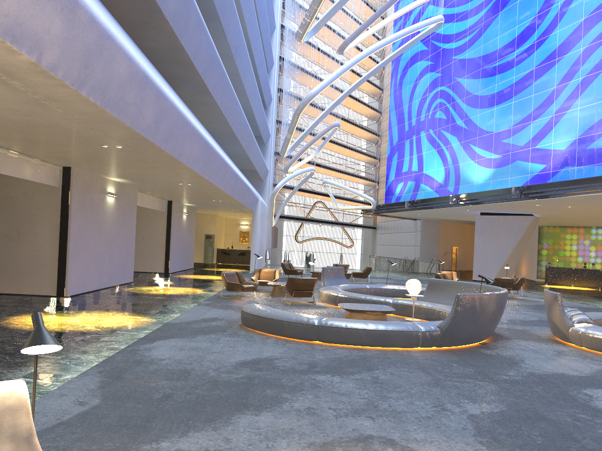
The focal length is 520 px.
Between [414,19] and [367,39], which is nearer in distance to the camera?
[414,19]

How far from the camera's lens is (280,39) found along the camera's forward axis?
42.3 meters

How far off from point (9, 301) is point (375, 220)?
159 ft

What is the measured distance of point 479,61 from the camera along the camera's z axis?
95.3 feet

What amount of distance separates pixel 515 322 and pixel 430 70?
25147 mm

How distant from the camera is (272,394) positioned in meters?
5.84

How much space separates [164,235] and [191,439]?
68.8 ft

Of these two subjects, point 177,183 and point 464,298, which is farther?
point 177,183

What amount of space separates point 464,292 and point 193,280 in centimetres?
1219

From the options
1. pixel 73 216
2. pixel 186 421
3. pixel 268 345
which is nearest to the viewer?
pixel 186 421

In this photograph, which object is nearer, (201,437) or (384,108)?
(201,437)

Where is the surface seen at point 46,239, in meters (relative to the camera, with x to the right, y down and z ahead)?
(-6.69, -0.09, 13.72)

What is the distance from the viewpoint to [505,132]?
87.6ft

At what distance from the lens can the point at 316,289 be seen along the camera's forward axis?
65.0 ft

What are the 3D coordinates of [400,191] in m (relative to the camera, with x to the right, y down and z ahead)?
(7.12, -3.69, 37.21)

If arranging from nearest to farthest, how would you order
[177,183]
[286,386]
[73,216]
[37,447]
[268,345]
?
[37,447] < [286,386] < [268,345] < [73,216] < [177,183]

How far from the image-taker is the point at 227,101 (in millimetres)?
17405

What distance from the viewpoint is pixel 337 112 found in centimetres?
5032

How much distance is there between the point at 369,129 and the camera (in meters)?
56.1

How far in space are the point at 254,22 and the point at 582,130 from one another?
15.1 meters

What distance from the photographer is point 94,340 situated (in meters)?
8.38

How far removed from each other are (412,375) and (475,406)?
4.40 feet

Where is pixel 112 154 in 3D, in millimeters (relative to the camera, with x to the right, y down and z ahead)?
(-4121, -1939, 11397)
